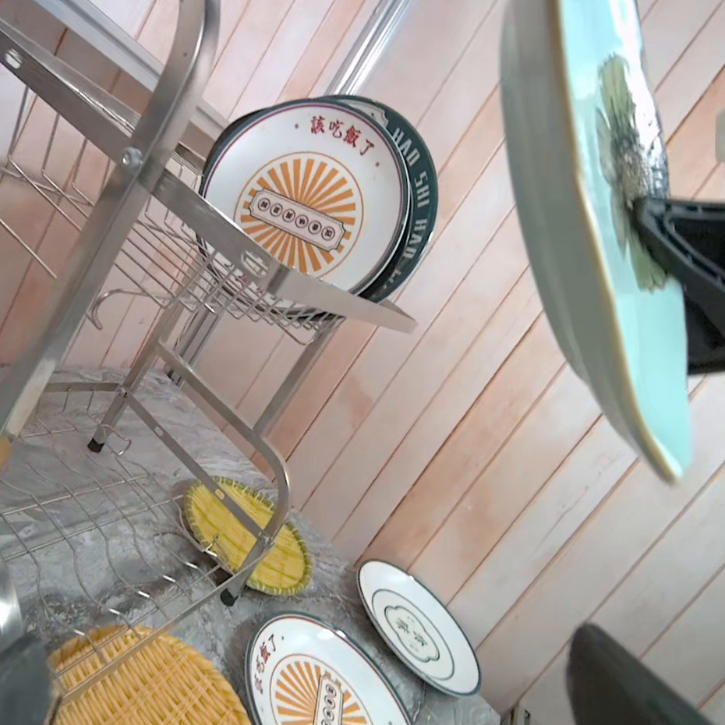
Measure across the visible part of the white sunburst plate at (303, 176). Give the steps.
Real span ≈ 17.5 cm
Edges: (240, 119), (396, 248)
Span in the image = √((396 − 240)² + (248 − 119)²) = 202 px
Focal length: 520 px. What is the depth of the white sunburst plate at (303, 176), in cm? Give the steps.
Distance = focal length × real span ÷ span in the image = 520 × 17.5 ÷ 202 = 45.0 cm
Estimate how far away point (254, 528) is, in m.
0.523
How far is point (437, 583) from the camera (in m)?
0.797
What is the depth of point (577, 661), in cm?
9.0
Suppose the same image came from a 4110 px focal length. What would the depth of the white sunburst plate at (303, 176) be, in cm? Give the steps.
Distance = focal length × real span ÷ span in the image = 4110 × 17.5 ÷ 202 = 356.1 cm
